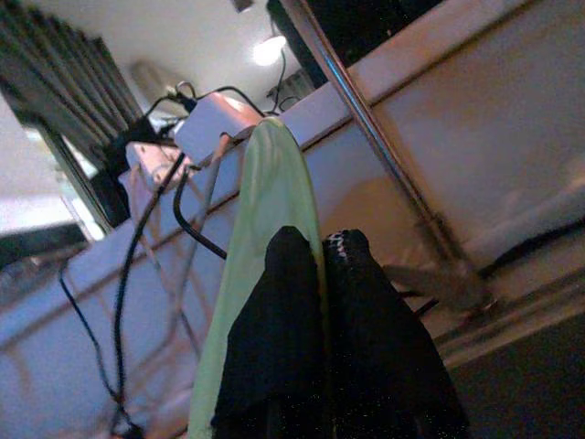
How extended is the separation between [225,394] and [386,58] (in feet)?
1.025

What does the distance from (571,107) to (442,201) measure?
13.2 cm

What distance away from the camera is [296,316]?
0.064 m

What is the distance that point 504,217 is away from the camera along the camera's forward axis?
353 millimetres

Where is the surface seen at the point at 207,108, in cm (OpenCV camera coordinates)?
(-7.8, -10.0, 33.3)

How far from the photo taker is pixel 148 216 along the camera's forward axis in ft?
1.208

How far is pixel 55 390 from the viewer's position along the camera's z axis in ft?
1.460

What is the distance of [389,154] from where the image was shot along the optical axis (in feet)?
1.009

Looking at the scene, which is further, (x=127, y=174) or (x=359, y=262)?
(x=127, y=174)

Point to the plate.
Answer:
[265, 202]

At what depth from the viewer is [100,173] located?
0.468 metres

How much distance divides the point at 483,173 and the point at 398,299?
1.064 ft

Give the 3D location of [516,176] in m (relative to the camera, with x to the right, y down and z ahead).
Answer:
(0.210, -0.039, 0.342)

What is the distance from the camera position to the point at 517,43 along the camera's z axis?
31.0 centimetres

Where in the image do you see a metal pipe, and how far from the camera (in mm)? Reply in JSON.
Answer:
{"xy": [385, 164], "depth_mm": 311}

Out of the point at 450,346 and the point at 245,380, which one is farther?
the point at 450,346

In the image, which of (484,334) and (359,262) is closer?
(359,262)

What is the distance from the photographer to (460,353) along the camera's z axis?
289mm

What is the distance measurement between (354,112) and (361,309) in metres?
0.260
